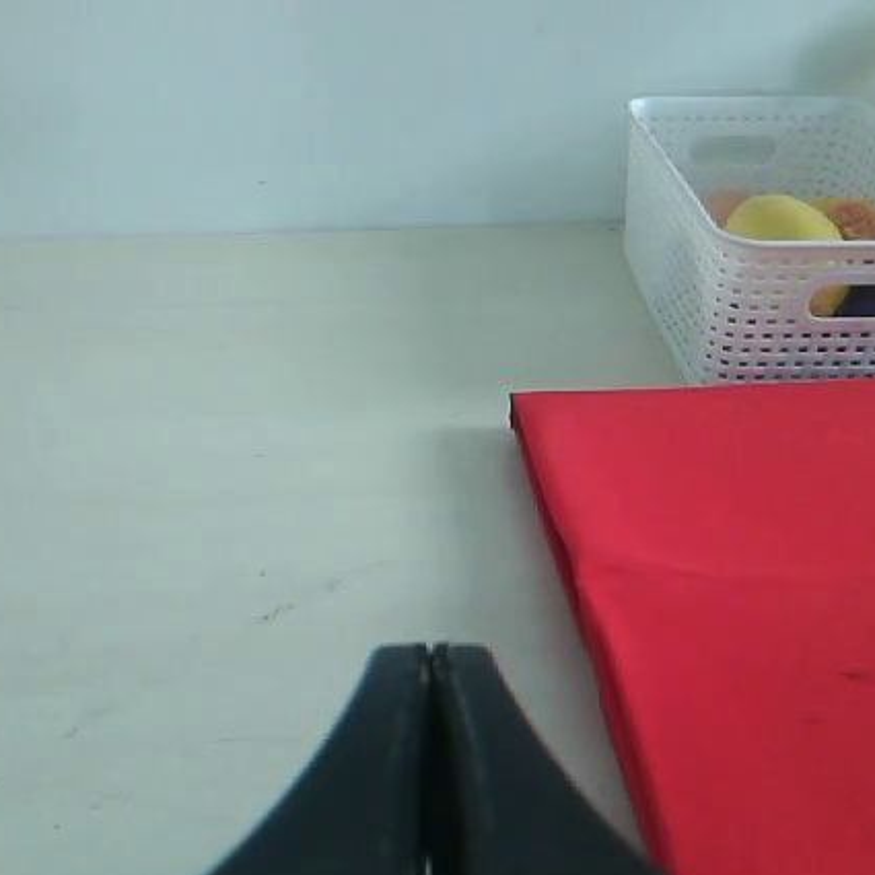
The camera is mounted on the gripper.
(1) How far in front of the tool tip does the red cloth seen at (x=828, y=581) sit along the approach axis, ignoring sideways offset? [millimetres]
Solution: About 236 mm along the axis.
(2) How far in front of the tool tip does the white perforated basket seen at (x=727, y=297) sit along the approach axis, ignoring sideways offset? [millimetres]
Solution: About 354 mm along the axis.
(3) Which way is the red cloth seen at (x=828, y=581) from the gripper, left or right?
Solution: Right for the red cloth seen at (x=828, y=581).
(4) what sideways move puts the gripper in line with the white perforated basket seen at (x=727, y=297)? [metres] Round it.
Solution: That's 0.13 m to the right.
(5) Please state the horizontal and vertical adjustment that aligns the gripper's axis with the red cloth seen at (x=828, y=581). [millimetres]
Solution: The gripper should go 147 mm to the right and 107 mm down.
